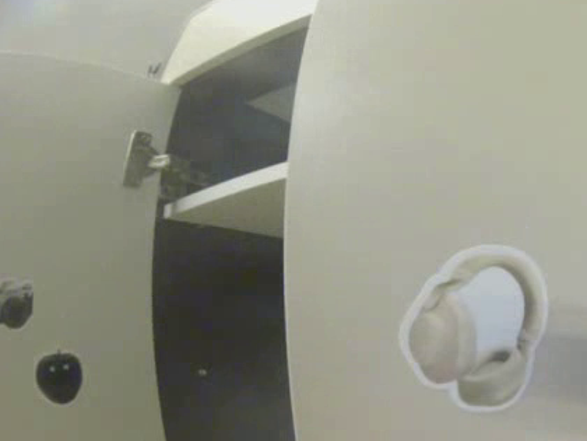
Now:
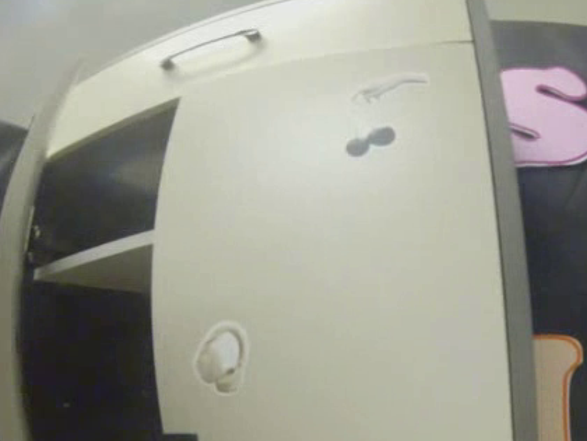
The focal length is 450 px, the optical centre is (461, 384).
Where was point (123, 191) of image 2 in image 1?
[266, 116]
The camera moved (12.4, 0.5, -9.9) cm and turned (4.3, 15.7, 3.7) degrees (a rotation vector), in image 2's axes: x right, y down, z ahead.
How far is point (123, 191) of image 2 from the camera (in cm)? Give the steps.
Match in image 1: (266, 116)
Lens distortion: too large to triangulate
Depth by eye ≈ 43.5 cm
